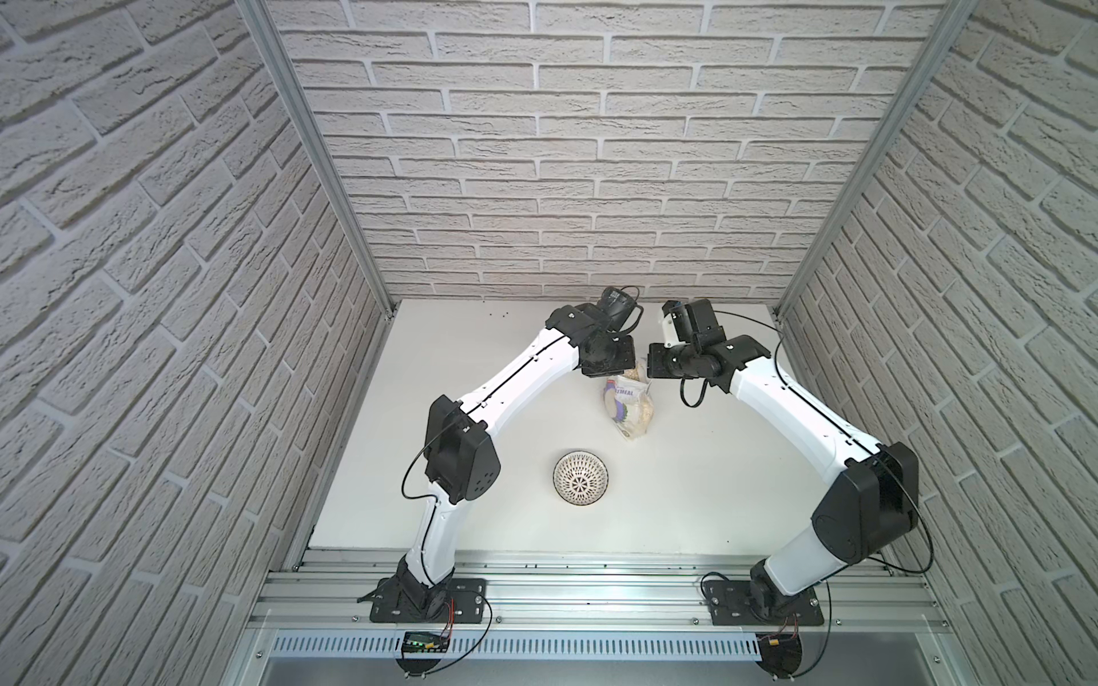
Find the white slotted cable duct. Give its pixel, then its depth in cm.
(384, 646), 71.0 cm
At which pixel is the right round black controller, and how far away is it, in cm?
(781, 653), 70.2 cm
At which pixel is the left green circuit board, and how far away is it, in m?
(413, 642), 0.733 m
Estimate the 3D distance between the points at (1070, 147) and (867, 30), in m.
0.38
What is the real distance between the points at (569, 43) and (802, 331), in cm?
93.8
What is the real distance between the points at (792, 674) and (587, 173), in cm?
102.5
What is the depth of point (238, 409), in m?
0.69
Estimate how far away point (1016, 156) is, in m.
0.61
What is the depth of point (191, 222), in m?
0.59
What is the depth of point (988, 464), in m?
0.66
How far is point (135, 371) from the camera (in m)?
0.52
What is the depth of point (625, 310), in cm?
68.2
